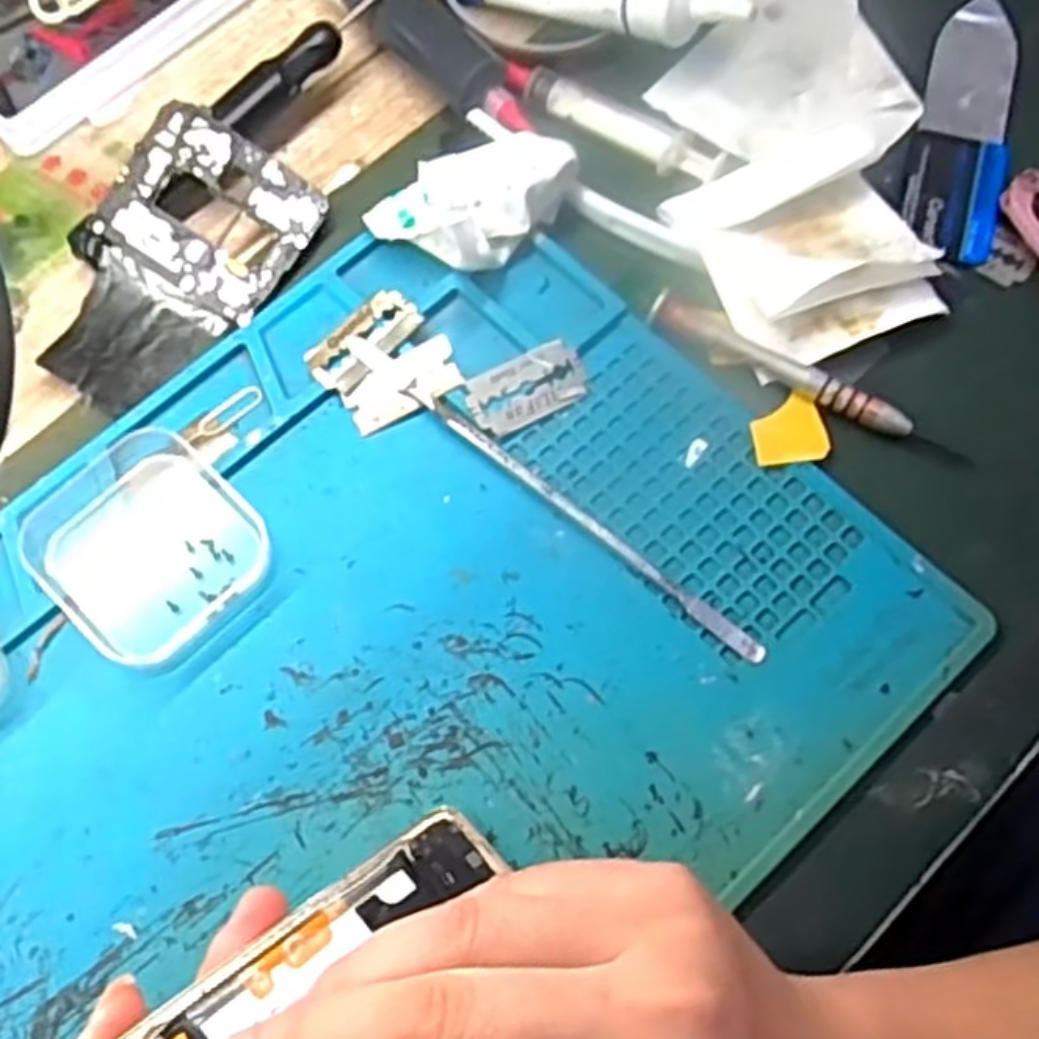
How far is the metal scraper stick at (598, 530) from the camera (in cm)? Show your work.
Endpoints: (417, 395), (762, 663)
Physical size ≈ 14.1 cm
Apparent size = √((762 − 417)² + (663 − 395)²) = 437 px
Focal length ≈ 1000 px
Distance from the camera = focal length × physical size ÷ apparent size = 1000 × 14.1 ÷ 437 = 32.3 cm
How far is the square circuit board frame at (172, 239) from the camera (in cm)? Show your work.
Endpoints: (124, 170), (283, 284)
Physical size ≈ 7.1 cm
Apparent size = √((283 − 124)² + (284 − 170)²) = 196 px
Distance from the camera = focal length × physical size ÷ apparent size = 1000 × 7.1 ÷ 196 = 36.2 cm
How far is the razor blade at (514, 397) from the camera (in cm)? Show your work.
Endpoints: (469, 417), (582, 362)
Physical size ≈ 4.2 cm
Apparent size = √((582 − 469)² + (417 − 362)²) = 126 px
Distance from the camera = focal length × physical size ÷ apparent size = 1000 × 4.2 ÷ 126 = 33.3 cm
